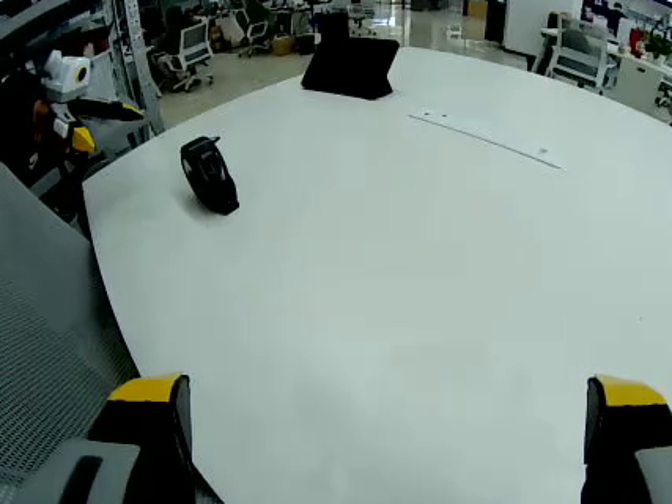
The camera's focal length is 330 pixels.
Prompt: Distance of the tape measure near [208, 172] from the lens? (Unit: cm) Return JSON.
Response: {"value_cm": 39.2}

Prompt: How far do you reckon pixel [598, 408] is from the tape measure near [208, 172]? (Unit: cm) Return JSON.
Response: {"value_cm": 42.8}

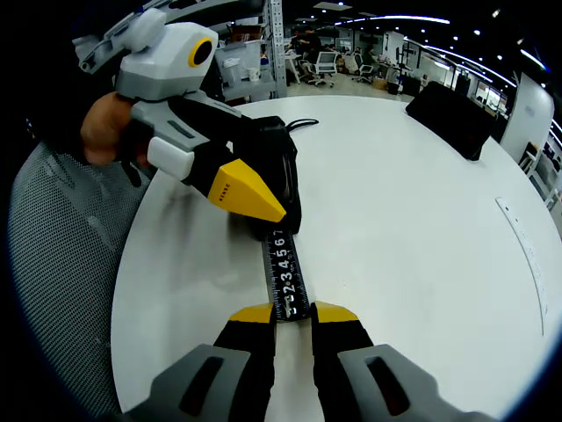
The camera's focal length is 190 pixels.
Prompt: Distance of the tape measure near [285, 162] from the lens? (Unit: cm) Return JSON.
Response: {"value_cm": 12.9}

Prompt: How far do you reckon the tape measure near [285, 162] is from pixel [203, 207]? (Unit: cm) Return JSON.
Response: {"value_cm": 11.6}

